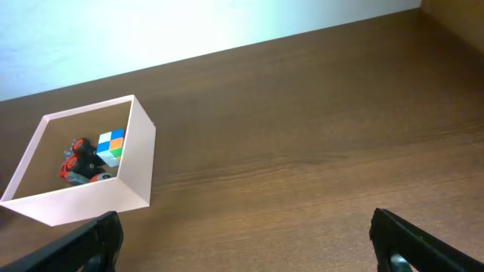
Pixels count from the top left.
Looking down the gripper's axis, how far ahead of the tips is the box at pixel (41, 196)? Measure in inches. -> ~8.4 in
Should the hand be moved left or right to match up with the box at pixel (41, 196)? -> left
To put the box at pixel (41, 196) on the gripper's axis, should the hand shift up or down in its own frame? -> down
